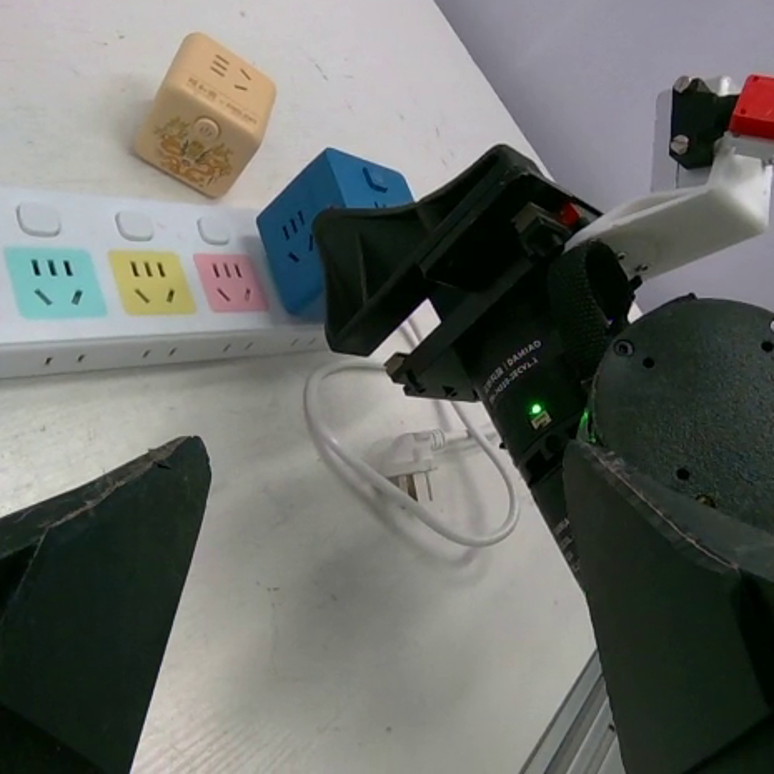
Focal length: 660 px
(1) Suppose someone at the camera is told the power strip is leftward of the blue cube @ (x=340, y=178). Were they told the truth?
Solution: yes
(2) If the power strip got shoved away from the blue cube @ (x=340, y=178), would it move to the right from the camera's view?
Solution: no
